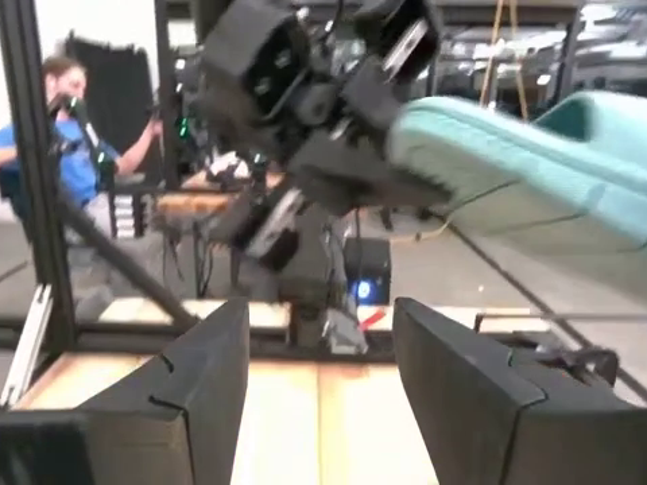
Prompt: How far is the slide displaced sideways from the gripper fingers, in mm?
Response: 90 to the right

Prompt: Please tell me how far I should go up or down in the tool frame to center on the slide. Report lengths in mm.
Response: 22 up

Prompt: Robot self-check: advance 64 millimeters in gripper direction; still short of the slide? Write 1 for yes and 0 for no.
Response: 0

